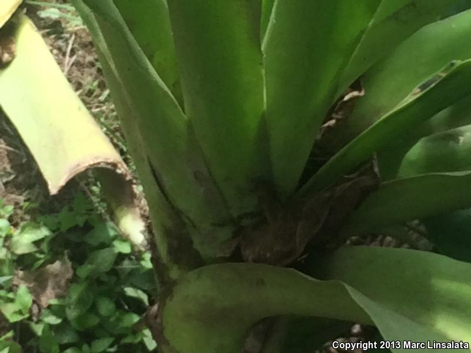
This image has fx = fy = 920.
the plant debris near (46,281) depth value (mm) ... 1072
